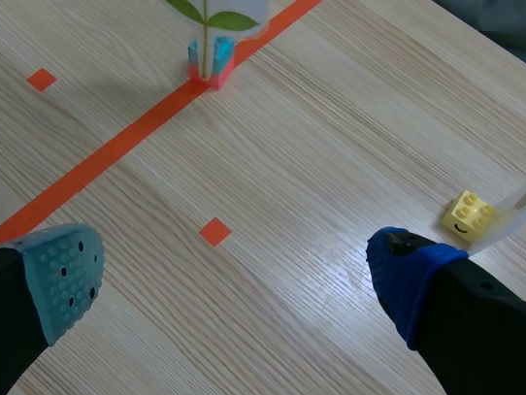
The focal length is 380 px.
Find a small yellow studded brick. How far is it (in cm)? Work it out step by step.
Position in the image: (469, 215)
Edges: (451, 204), (486, 228)
Apparent size = √((486 − 451)² + (228 − 204)²) = 42 px
Real size ≈ 3.6 cm
Distance = focal length × real size / apparent size = 380 × 3.6 / 42 = 32.6 cm
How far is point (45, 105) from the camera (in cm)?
33.8
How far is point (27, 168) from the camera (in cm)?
31.5
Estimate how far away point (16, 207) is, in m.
0.301
